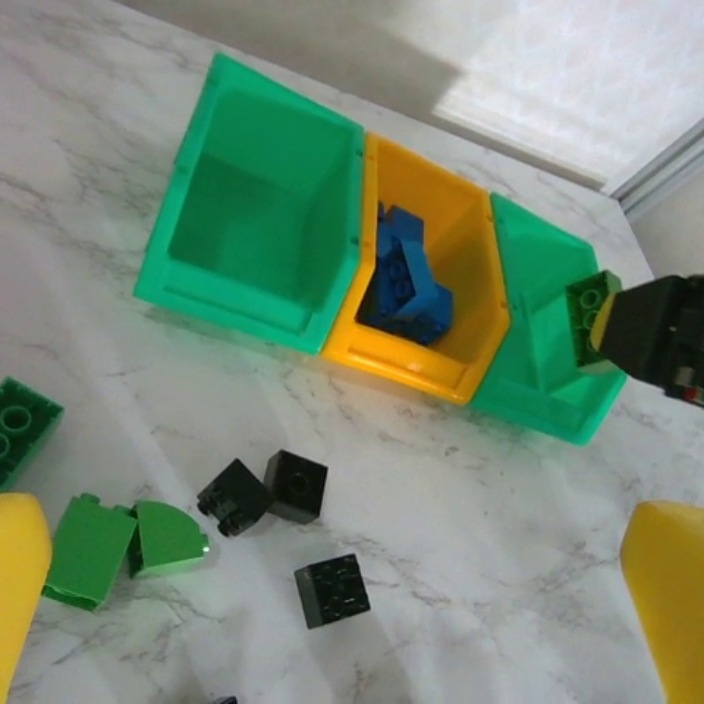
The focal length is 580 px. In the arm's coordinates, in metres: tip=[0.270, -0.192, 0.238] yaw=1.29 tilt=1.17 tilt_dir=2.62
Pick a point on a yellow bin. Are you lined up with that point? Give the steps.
Yellow bin: at (456, 235)
Spot straight below the gripper: (91, 654)
Error right in the image ≈ 0.213 m
Error up in the image ≈ 0.328 m
Image right, in the arm's axes = (cos(yaw), sin(yaw)) = (cos(1.29), sin(1.29)) = (0.277, 0.961)
Image up, in the arm's axes = (-sin(yaw), cos(yaw)) = (-0.961, 0.277)
Move = error right × image right + error up × image up = 0.213 × (0.277, 0.961) + 0.328 × (-0.961, 0.277) = (-0.256, 0.296) m
Target = tip + move = (0.270, -0.192) + (-0.256, 0.296) = (0.014, 0.104) m
Length of the move = √((-0.256)² + 0.296²) = 0.391 m
Lined up (within 0.02 m)? 0.391 ≥ 0.02, so no
